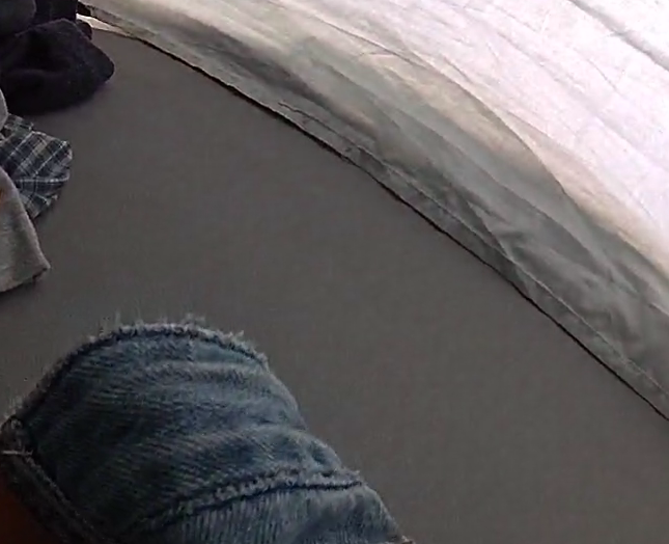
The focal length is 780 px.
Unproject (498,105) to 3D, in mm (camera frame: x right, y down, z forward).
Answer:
(94, -101, 440)

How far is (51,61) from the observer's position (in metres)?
0.454

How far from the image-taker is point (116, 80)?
19.82 inches

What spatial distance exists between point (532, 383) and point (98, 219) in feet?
0.782

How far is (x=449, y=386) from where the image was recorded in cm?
36.1

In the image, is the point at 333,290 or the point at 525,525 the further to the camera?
the point at 333,290

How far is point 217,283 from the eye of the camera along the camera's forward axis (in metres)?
0.376

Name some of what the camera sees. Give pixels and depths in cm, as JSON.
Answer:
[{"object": "white printed plastic sheet", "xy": [605, 60], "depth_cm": 37.8}, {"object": "grey table", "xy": [396, 248], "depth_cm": 43.0}]

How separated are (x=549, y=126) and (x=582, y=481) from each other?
0.651 ft

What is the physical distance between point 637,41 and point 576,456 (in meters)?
0.212

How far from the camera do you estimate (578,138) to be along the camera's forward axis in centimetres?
41.0

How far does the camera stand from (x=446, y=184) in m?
0.459

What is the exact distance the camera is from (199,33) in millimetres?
548

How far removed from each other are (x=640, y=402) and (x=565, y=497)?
0.093 metres

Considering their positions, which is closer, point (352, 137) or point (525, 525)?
point (525, 525)

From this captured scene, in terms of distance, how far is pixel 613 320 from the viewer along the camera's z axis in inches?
16.08

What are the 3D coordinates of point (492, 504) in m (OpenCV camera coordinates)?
(0.069, 0.097, 0.316)
